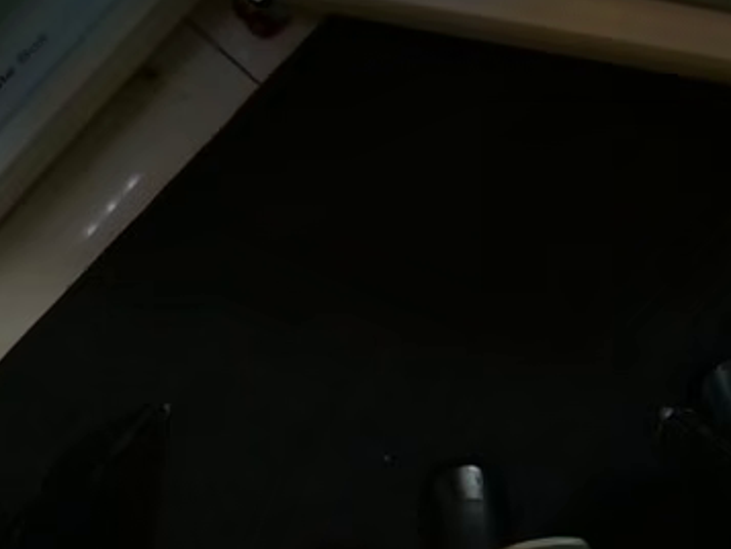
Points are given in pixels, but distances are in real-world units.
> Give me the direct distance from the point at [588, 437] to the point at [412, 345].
14.3 cm.
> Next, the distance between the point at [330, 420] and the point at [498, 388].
12.3 cm.
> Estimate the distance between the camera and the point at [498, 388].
59.8 cm.
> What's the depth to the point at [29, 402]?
58.5 cm.
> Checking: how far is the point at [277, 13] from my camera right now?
60.3 cm.
